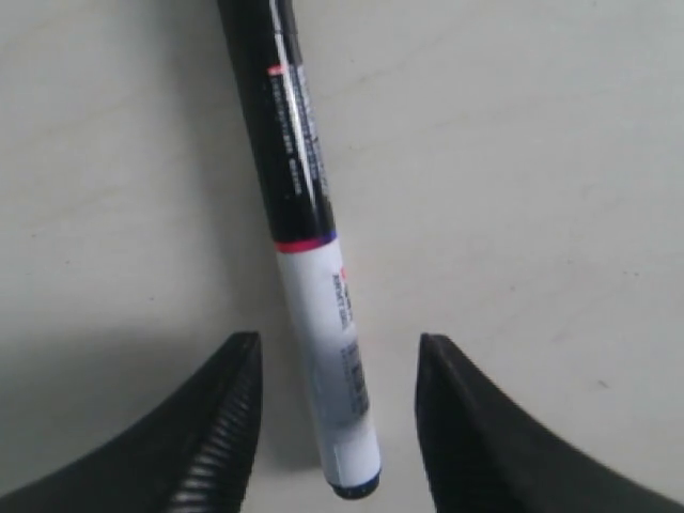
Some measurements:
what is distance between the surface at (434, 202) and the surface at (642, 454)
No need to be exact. 0.10 m
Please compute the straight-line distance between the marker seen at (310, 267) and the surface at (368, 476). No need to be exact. 0.06 m
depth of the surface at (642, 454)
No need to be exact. 0.15 m
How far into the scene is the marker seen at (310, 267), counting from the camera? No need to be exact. 0.11 m
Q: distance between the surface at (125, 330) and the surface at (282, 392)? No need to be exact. 0.04 m
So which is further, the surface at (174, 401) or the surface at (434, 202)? The surface at (434, 202)
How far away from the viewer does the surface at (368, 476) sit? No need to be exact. 0.13 m
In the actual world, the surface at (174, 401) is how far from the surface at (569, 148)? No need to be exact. 0.10 m
